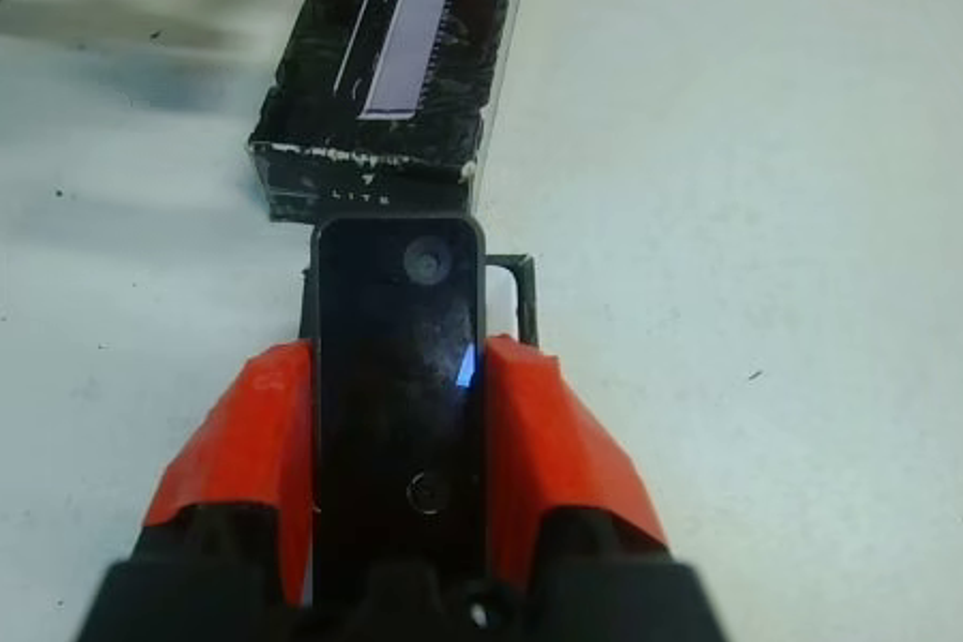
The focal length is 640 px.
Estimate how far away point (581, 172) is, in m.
0.177
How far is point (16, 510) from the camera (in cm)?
14.4
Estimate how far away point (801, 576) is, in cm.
12.9
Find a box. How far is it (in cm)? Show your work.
Position in the image: (375, 120)
Opposite edges: (293, 28), (500, 74)
Size in the image = sqrt((500 - 293)^2 + (74 - 28)^2) = 212 px
Physical size: about 5.7 cm
Distance = focal length * physical size / size in the image = 640 * 5.7 / 212 = 17.2 cm
